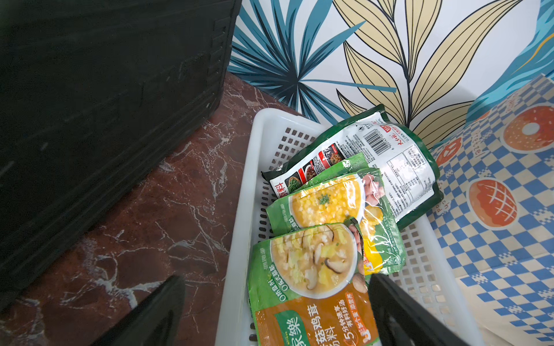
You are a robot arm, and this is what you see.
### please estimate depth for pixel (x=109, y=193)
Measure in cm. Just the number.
19.6

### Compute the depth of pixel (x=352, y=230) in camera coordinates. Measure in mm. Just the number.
231

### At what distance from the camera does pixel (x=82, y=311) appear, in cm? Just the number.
17.4

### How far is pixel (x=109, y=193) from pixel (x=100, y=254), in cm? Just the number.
6.0

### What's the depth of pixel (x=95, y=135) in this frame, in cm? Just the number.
14.8

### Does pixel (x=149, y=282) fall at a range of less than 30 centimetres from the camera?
yes

